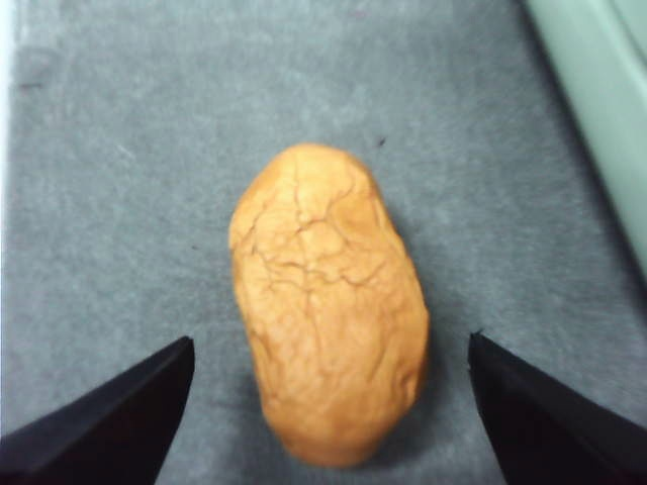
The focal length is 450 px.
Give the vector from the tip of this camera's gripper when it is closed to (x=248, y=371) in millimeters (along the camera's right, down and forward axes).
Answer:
(-28, 13, 27)

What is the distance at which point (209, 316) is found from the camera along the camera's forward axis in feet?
0.51

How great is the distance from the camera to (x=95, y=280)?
15.9 cm

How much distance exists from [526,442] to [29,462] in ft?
0.29

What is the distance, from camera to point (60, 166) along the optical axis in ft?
0.57

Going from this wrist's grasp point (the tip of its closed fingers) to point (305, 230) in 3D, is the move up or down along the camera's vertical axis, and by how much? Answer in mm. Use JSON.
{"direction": "up", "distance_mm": 32}

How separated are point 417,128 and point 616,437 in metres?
0.14

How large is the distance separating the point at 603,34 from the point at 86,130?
0.613ft

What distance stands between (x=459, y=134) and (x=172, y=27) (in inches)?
5.24

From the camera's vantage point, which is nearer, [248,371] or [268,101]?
[248,371]

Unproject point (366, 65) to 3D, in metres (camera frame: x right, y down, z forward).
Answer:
(0.015, -0.077, 0.199)

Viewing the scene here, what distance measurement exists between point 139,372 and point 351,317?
0.162ft

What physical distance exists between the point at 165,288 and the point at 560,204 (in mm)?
151

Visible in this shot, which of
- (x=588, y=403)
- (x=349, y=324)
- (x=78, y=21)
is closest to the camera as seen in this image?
(x=588, y=403)

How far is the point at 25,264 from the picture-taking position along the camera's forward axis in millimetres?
160

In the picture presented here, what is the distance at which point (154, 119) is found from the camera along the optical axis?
7.23 inches

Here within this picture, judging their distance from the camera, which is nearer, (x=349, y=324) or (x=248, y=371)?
(x=349, y=324)

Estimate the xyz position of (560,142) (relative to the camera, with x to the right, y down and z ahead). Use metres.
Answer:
(0.094, -0.040, 0.188)

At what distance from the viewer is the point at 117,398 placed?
0.09m

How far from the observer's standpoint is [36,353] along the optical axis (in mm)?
149

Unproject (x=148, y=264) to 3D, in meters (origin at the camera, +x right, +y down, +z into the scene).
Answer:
(-0.065, 0.008, 0.162)

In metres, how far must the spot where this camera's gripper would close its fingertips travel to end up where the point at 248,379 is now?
0.04

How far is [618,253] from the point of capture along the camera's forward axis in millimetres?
172

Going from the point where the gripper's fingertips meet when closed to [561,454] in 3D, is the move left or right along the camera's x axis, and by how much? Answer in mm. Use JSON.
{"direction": "right", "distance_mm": 40}

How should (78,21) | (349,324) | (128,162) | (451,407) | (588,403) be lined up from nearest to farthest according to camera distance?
(588,403) → (349,324) → (451,407) → (128,162) → (78,21)

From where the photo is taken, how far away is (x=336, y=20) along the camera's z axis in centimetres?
20.7
